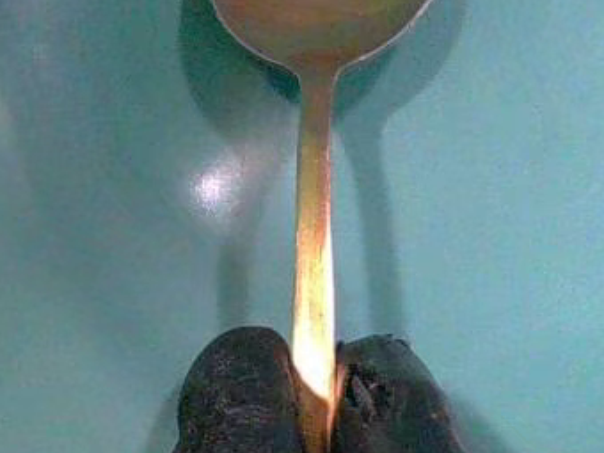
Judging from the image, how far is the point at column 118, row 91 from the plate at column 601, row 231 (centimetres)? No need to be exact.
8 centimetres or so.

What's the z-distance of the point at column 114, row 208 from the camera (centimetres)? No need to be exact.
12 centimetres, roughly.

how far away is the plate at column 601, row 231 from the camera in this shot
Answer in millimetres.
Maybe 116 millimetres.

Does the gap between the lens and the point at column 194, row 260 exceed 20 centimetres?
no

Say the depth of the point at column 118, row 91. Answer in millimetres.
Estimated at 129 millimetres.

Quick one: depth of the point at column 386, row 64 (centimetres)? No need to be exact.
Approximately 12 centimetres.

